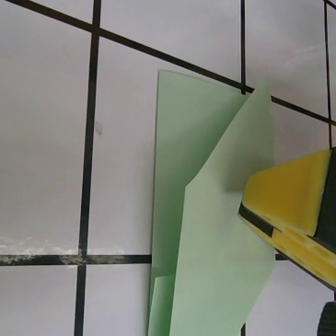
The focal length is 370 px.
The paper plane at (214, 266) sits 103 millimeters from the gripper's fingertips.
